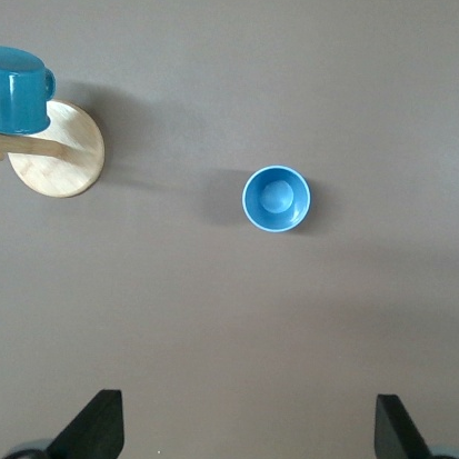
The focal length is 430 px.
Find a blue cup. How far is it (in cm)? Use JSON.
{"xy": [15, 85], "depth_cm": 43.6}
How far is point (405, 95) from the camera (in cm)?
58.2
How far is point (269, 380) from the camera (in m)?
0.658
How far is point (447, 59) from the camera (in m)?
0.573
